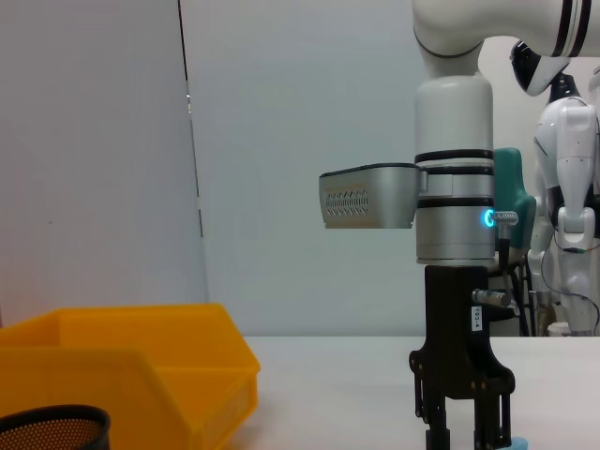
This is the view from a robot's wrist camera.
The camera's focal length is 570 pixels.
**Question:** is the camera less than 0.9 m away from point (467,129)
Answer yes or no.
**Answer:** Yes

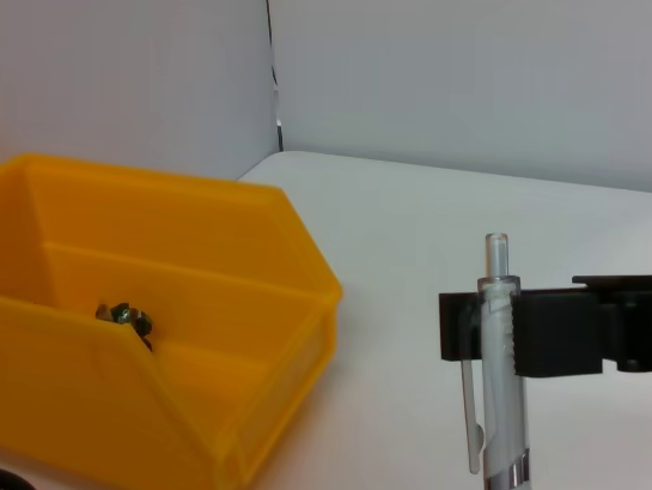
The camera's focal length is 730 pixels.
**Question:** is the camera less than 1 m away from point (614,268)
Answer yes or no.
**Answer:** Yes

